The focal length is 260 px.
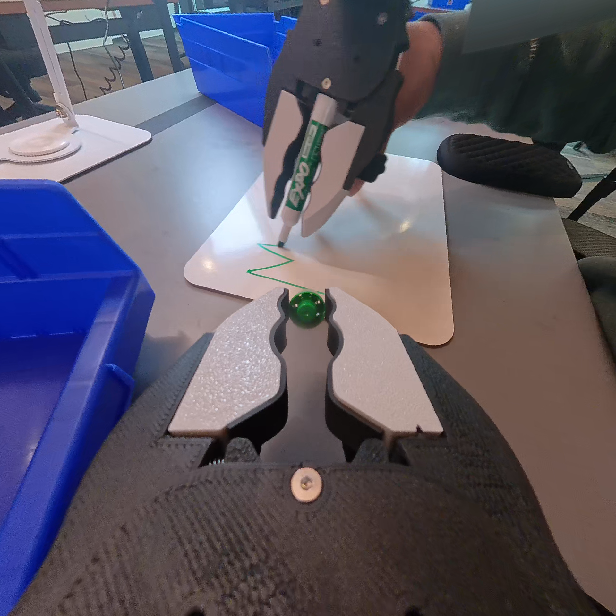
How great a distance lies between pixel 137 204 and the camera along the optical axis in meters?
0.281

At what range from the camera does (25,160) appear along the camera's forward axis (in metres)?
0.306

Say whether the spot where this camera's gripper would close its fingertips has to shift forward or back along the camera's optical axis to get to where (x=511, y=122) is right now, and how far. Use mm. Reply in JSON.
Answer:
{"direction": "forward", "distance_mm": 94}

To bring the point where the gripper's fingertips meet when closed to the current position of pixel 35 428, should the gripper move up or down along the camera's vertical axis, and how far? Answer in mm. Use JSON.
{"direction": "down", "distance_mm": 77}

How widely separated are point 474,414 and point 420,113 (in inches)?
10.24

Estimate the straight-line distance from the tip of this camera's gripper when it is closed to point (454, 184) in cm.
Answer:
32.4

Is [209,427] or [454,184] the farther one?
[454,184]

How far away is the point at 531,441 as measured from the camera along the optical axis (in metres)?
0.158

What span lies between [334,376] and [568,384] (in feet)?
0.678

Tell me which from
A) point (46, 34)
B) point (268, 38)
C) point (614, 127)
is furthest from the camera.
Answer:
point (268, 38)

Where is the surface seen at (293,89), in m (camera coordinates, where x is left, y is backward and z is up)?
(0.010, -0.188, 0.159)

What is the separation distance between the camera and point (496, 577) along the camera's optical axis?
40 millimetres

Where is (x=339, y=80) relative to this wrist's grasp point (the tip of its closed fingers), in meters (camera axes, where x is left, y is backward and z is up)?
(-0.021, -0.026, 0.141)

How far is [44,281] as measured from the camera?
14.8cm

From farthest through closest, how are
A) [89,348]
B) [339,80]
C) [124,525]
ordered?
[339,80] > [89,348] > [124,525]

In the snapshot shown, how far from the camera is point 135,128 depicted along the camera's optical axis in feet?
1.280

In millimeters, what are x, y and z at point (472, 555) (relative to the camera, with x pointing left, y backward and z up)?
(-26, -42, -40)

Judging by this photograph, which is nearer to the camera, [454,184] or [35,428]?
[35,428]

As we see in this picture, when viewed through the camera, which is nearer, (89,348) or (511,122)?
(89,348)

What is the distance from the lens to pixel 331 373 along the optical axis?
0.260 feet

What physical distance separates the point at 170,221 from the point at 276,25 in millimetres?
564

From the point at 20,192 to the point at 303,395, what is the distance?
0.174 meters

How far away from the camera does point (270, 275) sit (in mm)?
227

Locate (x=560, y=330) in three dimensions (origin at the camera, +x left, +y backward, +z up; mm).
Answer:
(-205, -210, -19)

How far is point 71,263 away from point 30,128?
16.30 inches

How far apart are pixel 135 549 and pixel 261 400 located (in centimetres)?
3.5

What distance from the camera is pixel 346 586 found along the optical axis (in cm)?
3.9
